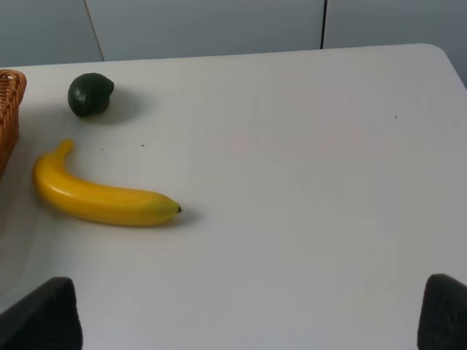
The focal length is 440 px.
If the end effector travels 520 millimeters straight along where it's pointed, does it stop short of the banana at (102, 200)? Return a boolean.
False
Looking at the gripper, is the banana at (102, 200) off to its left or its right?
Left.
